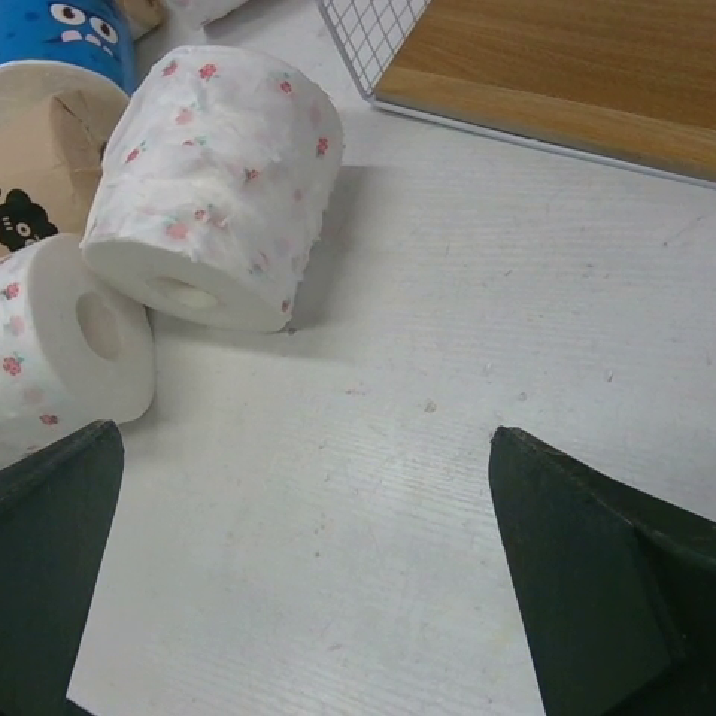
Operator: In this image, is the dotted white roll seen at (21, 364) less than 20 inches from the tips of the fingers?
A: No B: Yes
Robot: B
Operator: What advance is still needed to bring the fingertips level with the blue-and-white roll seen at (51, 45)?
A: 34.3 inches B: 12.9 inches C: 21.0 inches D: 7.9 inches
Robot: B
Operator: How far left or right of the fingertips is the blue-and-white roll seen at (51, 45)?
A: left: 6.4 inches B: right: 6.4 inches
Robot: A
